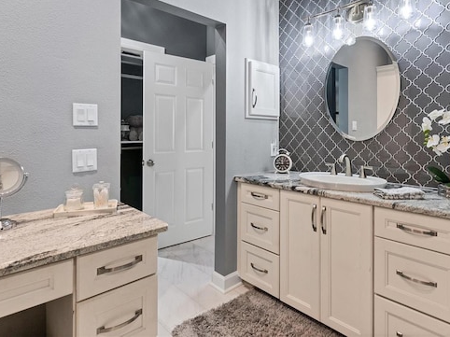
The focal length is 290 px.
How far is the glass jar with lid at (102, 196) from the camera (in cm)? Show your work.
Opposite edges: (101, 181), (101, 208)
Real span ~ 13.7 cm
Span in pixels = 208 - 181 = 27 px
Depth = focal length * real span / span in pixels = 290 * 13.7 / 27 = 147.1 cm
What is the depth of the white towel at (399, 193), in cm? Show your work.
Opposite edges: (373, 193), (424, 193)
Real span ~ 28.1 cm
Span in pixels = 424 - 373 = 51 px
Depth = focal length * real span / span in pixels = 290 * 28.1 / 51 = 159.8 cm
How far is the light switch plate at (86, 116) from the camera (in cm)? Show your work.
Opposite edges: (72, 114), (98, 114)
Real span ~ 13.7 cm
Span in pixels = 98 - 72 = 26 px
Depth = focal length * real span / span in pixels = 290 * 13.7 / 26 = 152.8 cm
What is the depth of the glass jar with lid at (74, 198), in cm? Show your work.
Opposite edges: (73, 186), (73, 210)
Real span ~ 11.7 cm
Span in pixels = 210 - 186 = 24 px
Depth = focal length * real span / span in pixels = 290 * 11.7 / 24 = 141.4 cm
